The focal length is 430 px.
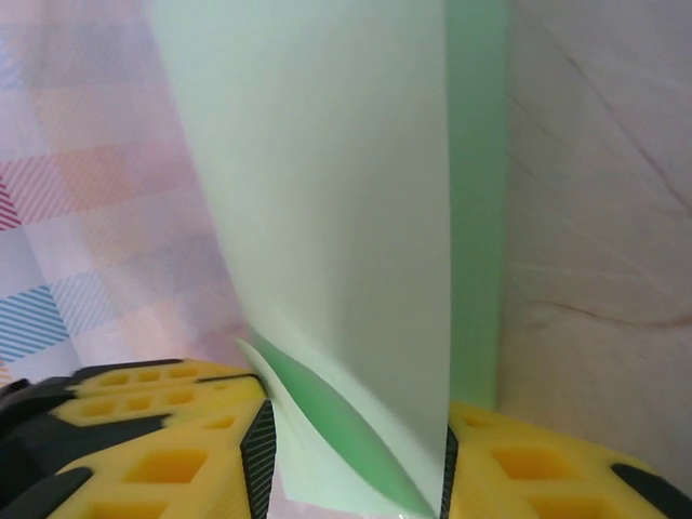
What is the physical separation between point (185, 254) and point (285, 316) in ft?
0.236

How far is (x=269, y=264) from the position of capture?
0.137m

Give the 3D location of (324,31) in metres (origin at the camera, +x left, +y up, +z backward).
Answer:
(0.003, 0.048, -0.089)

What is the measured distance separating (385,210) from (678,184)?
5.2cm

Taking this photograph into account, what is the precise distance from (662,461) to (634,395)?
12 millimetres

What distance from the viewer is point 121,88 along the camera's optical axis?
0.175 metres

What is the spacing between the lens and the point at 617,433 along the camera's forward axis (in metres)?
0.075

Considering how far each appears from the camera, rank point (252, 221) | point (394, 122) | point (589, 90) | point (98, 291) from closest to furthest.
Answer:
point (589, 90)
point (394, 122)
point (252, 221)
point (98, 291)

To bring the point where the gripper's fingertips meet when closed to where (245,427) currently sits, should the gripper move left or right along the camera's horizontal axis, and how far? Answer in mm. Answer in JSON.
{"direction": "left", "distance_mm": 18}

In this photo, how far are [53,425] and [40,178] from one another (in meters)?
0.317

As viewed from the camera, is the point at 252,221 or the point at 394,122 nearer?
the point at 394,122

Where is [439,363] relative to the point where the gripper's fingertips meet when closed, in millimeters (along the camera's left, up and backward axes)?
(-22, 11, -7)

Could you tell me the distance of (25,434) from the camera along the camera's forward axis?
118 mm

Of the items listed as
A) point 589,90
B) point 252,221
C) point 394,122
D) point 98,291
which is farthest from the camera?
point 98,291

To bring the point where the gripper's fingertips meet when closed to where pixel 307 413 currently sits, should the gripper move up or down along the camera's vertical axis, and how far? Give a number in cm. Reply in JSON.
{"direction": "down", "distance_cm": 1.9}

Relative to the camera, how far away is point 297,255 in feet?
0.402

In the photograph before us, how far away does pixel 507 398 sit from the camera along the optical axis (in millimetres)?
90

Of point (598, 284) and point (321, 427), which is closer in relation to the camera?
point (598, 284)

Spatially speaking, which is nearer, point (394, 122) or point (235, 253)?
point (394, 122)

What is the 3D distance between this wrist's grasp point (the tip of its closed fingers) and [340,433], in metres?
0.050

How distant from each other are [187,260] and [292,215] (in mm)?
89

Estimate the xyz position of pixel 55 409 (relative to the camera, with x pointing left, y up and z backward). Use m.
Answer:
(0.091, -0.047, -0.134)

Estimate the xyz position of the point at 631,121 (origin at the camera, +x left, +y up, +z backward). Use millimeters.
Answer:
(-40, 19, -58)

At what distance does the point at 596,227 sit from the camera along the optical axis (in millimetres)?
66

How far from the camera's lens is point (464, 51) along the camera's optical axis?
7.1cm

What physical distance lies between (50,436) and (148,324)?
6.25 inches

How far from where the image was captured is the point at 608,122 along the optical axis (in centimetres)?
6.0
